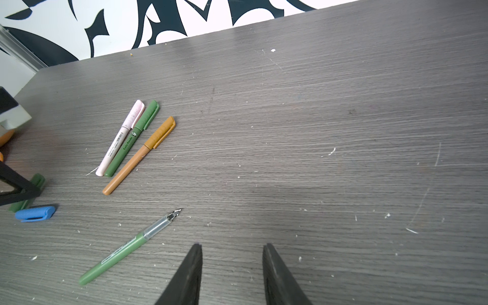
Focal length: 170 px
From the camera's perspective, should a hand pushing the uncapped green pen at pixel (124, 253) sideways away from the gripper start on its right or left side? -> right
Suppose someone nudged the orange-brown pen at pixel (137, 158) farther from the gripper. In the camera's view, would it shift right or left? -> left
